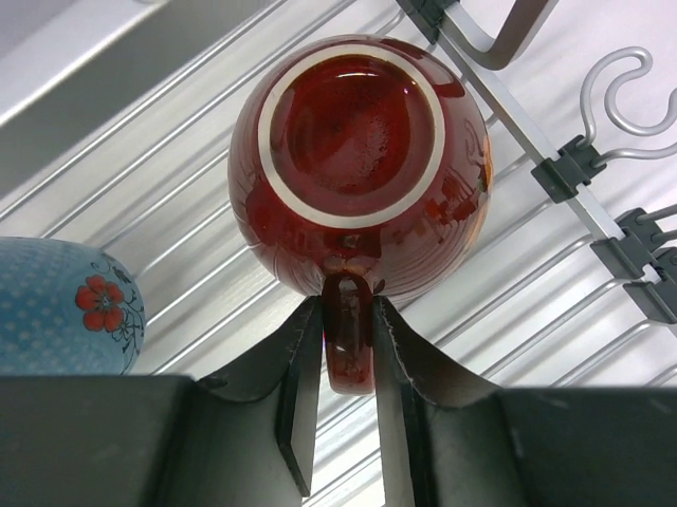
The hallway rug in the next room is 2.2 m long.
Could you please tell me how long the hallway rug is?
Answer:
2.2 m
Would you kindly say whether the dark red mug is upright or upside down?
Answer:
The dark red mug is upside down, with its base showing.
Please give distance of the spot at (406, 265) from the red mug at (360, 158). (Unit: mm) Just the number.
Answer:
36
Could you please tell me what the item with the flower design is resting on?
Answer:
A metal wire rack
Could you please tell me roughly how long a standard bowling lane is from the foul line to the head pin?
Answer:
A standard bowling lane is about 18.3 metres (60 feet) from the foul line to the head pin.
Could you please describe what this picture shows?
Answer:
A gripper's two dark fingers are at the handle of a glossy dark red mug on a wire dish rack, with a blue flower-patterned item to the left.
